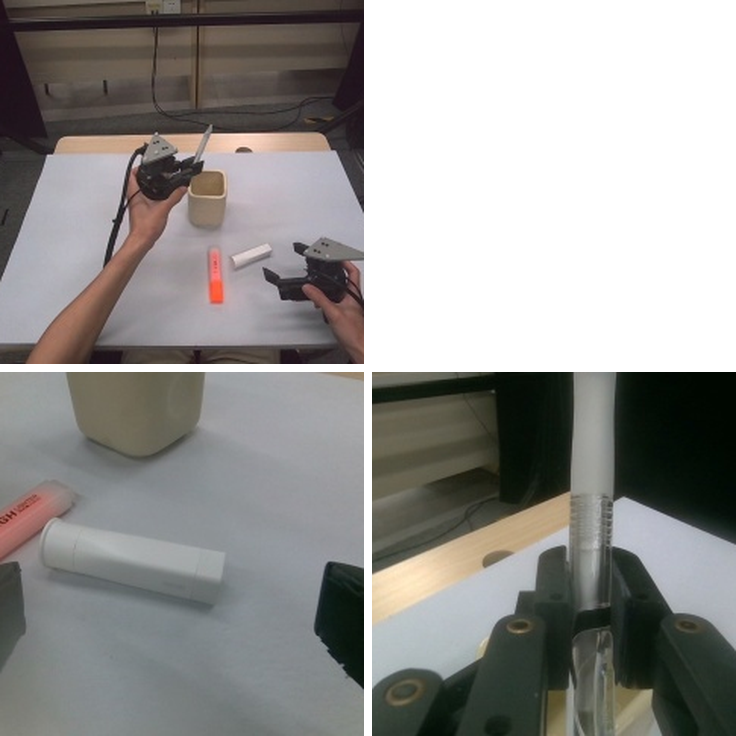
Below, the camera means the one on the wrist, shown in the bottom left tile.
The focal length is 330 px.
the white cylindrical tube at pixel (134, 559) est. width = 2.4 cm
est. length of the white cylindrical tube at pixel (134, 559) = 8.7 cm
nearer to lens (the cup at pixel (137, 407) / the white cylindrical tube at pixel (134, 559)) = the white cylindrical tube
